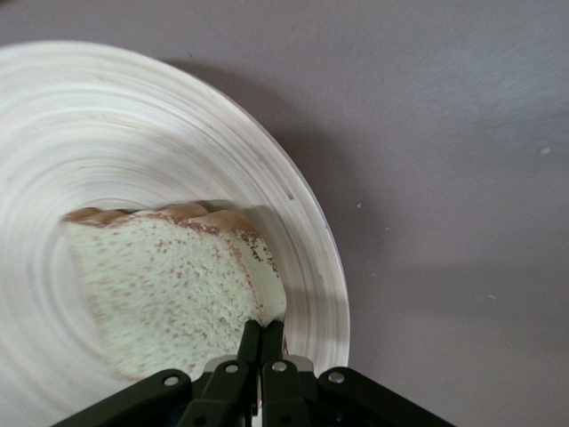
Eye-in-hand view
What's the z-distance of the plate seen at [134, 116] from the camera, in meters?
approximately 0.179 m
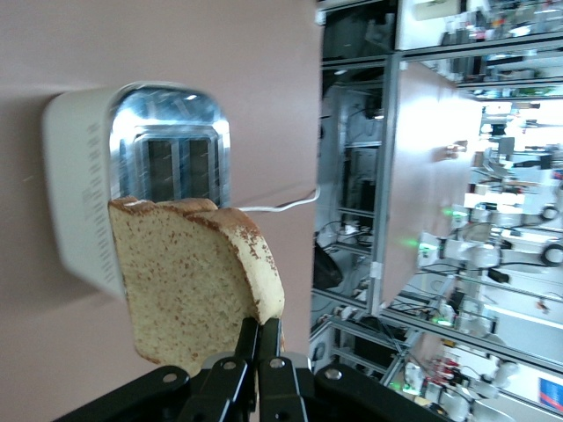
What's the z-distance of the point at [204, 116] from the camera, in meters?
approximately 0.388 m
